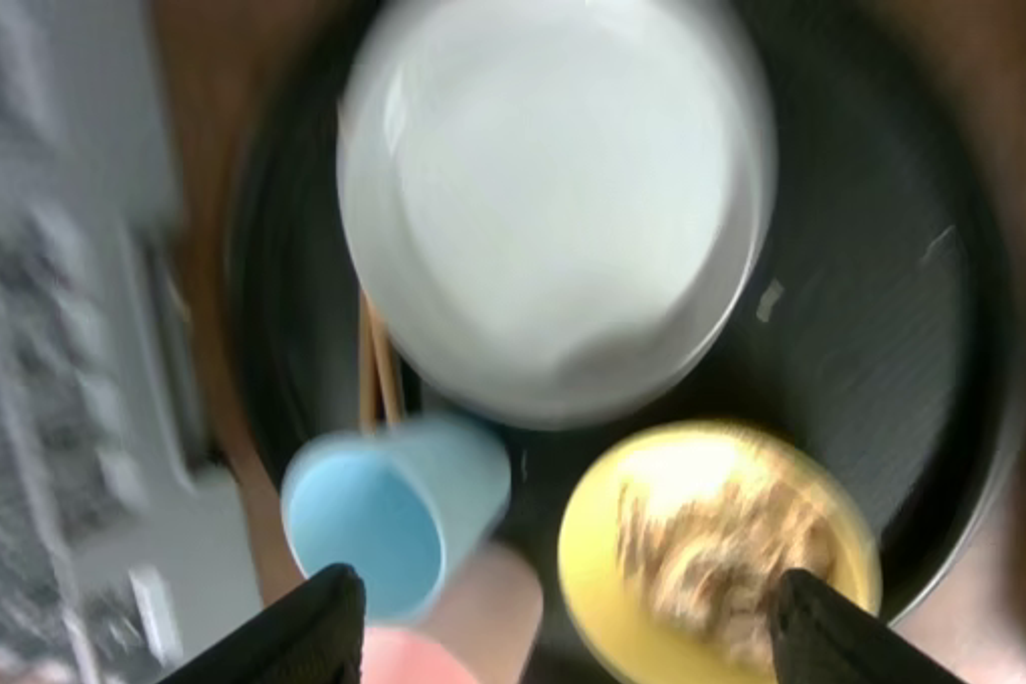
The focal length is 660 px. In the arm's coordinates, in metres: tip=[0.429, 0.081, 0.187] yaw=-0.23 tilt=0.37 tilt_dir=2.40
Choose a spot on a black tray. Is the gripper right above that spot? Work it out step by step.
Black tray: at (866, 359)
Going straight down, the gripper lands at: (714, 339)
Offset right in the image ≈ 0.058 m
Offset up in the image ≈ -0.004 m
Image right, in the arm's axes = (cos(yaw), sin(yaw)) = (cos(-0.23), sin(-0.23)) = (0.974, -0.228)
Image up, in the arm's axes = (-sin(yaw), cos(yaw)) = (0.228, 0.974)
Move = offset right × image right + offset up × image up = 0.058 × (0.974, -0.228) + (-0.004) × (0.228, 0.974) = (0.056, -0.017) m
Target = tip + move = (0.429, 0.081) + (0.056, -0.017) = (0.485, 0.064) m
Length of the move = √(0.056² + (-0.017)²) = 0.059 m
Lined up (within 0.02 m)? 0.059 ≥ 0.02, so no
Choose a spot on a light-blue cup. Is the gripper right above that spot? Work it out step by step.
Light-blue cup: at (437, 461)
Going straight down, the gripper lands at: (714, 339)
Offset right in the image ≈ -0.103 m
Offset up in the image ≈ -0.050 m
Image right, in the arm's axes = (cos(yaw), sin(yaw)) = (cos(-0.23), sin(-0.23)) = (0.974, -0.228)
Image up, in the arm's axes = (-sin(yaw), cos(yaw)) = (0.228, 0.974)
Move = offset right × image right + offset up × image up = -0.103 × (0.974, -0.228) + (-0.050) × (0.228, 0.974) = (-0.112, -0.025) m
Target = tip + move = (0.429, 0.081) + (-0.112, -0.025) = (0.317, 0.056) m
Length of the move = √((-0.112)² + (-0.025)²) = 0.115 m
Lined up (within 0.02 m)? 0.115 ≥ 0.02, so no
